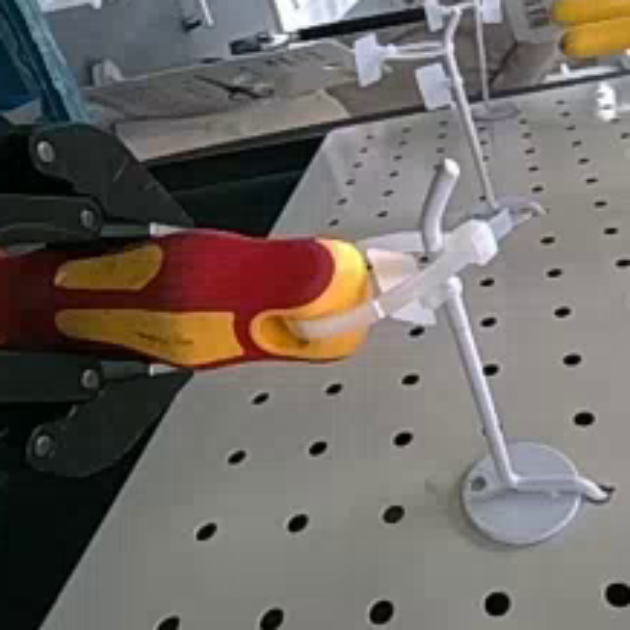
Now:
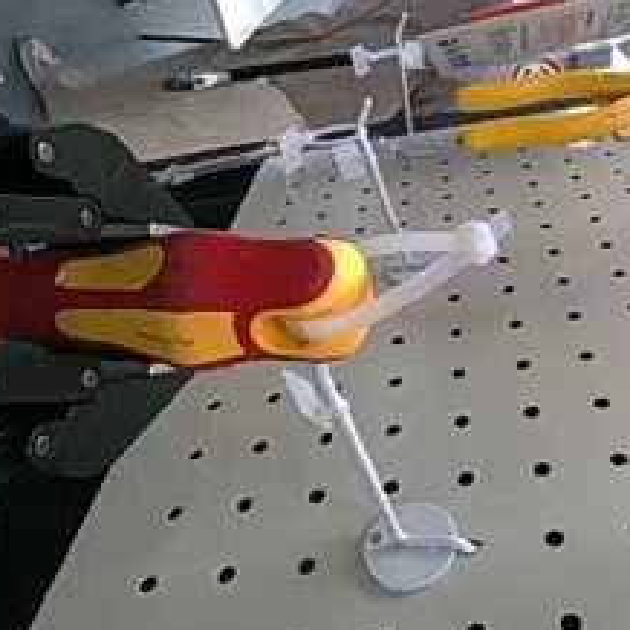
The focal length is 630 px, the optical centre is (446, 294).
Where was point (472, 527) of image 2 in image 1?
[598, 472]
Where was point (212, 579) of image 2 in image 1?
[281, 527]
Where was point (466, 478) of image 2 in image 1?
[584, 418]
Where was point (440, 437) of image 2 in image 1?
[547, 376]
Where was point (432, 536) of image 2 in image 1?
[552, 478]
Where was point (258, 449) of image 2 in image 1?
[332, 391]
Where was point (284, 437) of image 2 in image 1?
[361, 379]
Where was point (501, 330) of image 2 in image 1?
[607, 270]
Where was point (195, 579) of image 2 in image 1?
[260, 527]
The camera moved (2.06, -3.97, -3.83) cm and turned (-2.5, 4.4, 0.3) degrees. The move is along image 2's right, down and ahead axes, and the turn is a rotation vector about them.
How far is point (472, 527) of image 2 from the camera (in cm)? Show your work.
Same point in image 1: (598, 472)
Lens distortion: small
Corrected for the turn = (598, 472) rotated by (2.5, -4.4, -0.3) degrees = (547, 440)
Parallax in y = 440 - 527 = -87 px
Pixels from centre = 440 - 294 = 146 px
Depth = (focal length * move down - pixels from centre * move ahead) / parallax = (630 * (-3.97) - 146 * (-3.83)) / (-87) = (-2501.1 - (-559.18)) / (-87) = -1941.92 / (-87) = 22.3 cm
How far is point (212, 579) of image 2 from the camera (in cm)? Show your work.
Same point in image 1: (281, 527)
Lens distortion: small
Corrected for the turn = (281, 527) rotated by (2.5, -4.4, -0.3) degrees = (232, 502)
Parallax in y = 502 - 579 = -77 px
Pixels from centre = 502 - 294 = 208 px
Depth = (focal length * move down - pixels from centre * move ahead) / parallax = (630 * (-3.97) - 208 * (-3.83)) / (-77) = (-2501.1 - (-796.64)) / (-77) = -1704.46 / (-77) = 22.1 cm
